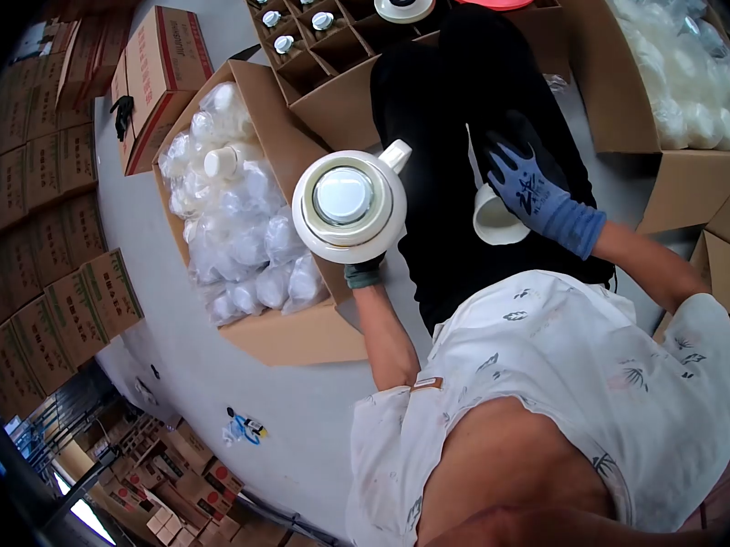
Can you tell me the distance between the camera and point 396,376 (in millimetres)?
409

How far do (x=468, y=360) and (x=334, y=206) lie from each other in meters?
0.203

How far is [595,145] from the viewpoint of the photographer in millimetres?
467

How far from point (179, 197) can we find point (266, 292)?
45.5cm

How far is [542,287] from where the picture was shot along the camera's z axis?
27.8 cm

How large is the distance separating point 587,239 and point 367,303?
0.337 metres

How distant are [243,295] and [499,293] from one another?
0.696m

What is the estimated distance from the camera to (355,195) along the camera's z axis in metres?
0.211

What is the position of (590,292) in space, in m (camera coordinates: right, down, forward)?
(0.263, 0.023, 0.247)

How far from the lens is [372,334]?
0.439 metres

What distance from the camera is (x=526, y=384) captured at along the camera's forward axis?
18.3cm

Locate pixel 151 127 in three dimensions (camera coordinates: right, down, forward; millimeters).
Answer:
(-847, -565, 742)

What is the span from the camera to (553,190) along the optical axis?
257mm

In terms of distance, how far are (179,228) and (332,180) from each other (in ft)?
2.781

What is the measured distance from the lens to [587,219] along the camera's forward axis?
0.771 ft

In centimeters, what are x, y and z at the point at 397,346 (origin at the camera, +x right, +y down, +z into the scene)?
(5.0, 11.5, 42.5)

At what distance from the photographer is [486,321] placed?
326 millimetres

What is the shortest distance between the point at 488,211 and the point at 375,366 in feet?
0.993
